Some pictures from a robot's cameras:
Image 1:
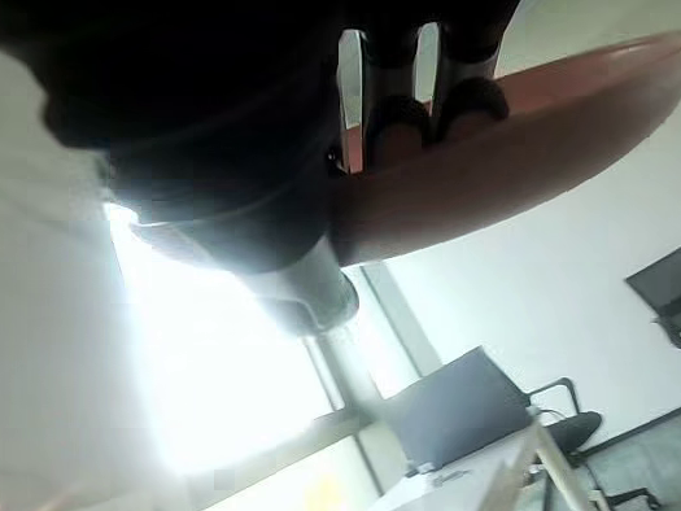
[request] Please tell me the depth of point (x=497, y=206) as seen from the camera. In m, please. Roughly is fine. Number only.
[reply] 0.08
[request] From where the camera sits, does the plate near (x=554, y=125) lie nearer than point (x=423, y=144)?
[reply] yes
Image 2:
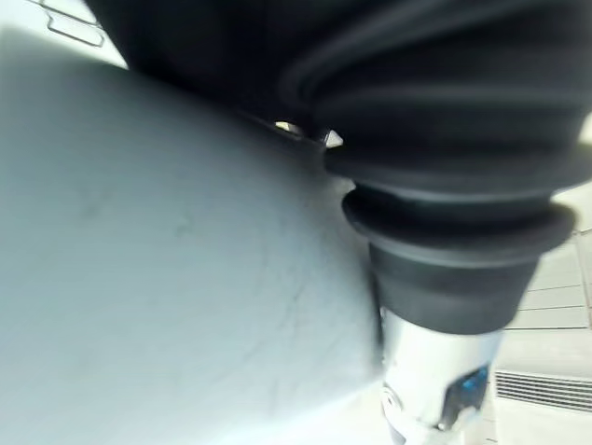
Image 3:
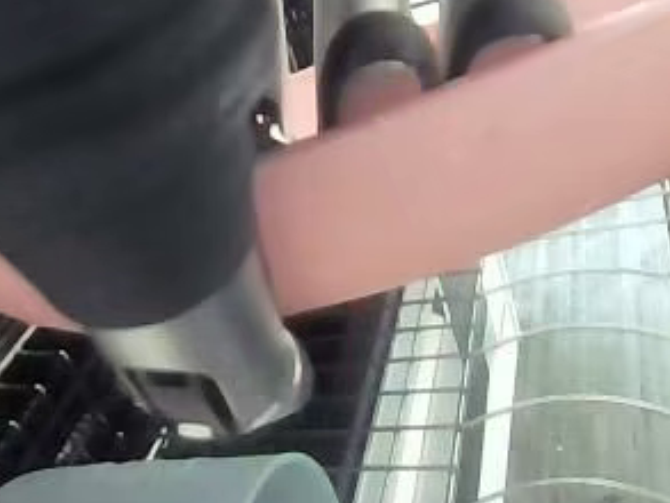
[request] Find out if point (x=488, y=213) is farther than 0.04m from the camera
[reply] yes
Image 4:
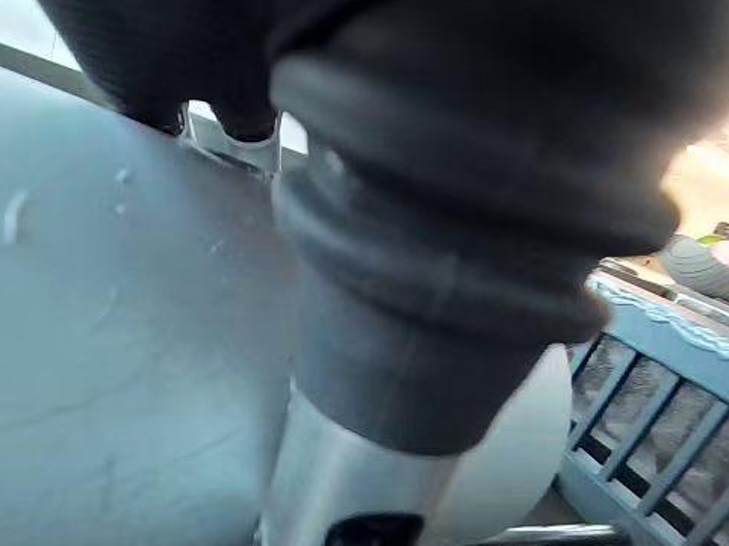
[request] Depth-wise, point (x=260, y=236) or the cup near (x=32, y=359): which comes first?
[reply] cup near (x=32, y=359)
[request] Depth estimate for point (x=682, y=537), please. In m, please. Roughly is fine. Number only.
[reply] 0.19
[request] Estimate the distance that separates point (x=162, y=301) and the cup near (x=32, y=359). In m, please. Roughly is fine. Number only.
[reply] 0.02
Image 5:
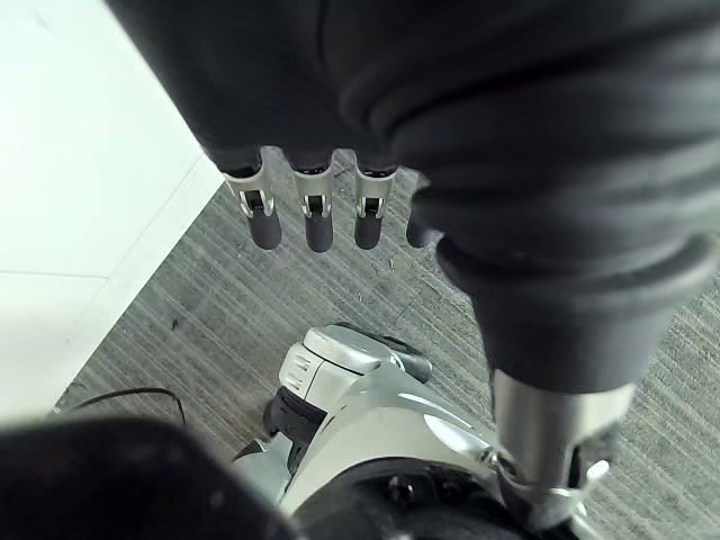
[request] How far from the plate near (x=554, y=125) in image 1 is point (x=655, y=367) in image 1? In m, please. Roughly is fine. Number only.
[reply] 2.27
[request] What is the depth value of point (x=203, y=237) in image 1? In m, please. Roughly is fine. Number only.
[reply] 0.07
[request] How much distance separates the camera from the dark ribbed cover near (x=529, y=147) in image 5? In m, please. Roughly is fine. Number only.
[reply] 0.05
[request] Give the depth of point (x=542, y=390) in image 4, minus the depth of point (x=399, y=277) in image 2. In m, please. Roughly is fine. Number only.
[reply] 0.05
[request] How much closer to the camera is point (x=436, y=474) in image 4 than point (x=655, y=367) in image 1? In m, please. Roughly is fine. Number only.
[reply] 1.70
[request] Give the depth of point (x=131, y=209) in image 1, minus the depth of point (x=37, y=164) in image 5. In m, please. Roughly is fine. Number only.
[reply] -0.23
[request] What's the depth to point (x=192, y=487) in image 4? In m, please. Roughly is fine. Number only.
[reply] 0.06
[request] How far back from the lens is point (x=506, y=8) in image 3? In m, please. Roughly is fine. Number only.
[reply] 0.10
